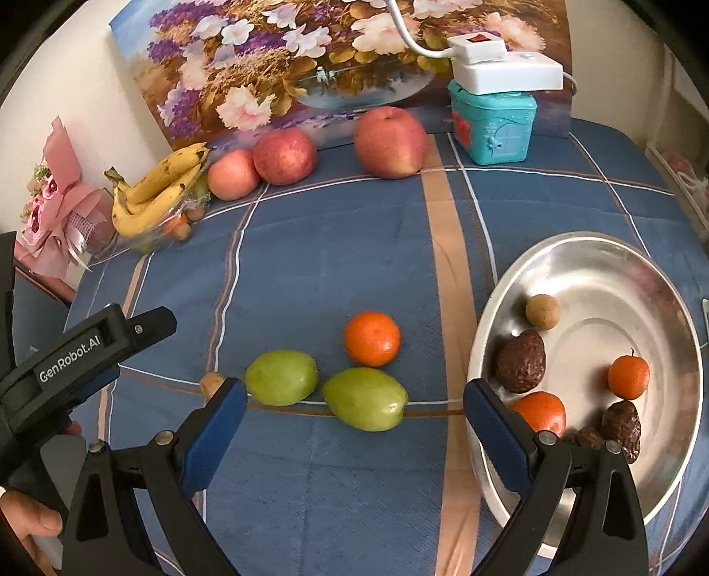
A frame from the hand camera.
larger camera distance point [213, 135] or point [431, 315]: Point [213, 135]
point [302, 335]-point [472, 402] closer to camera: Point [472, 402]
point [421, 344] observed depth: 17.9 cm
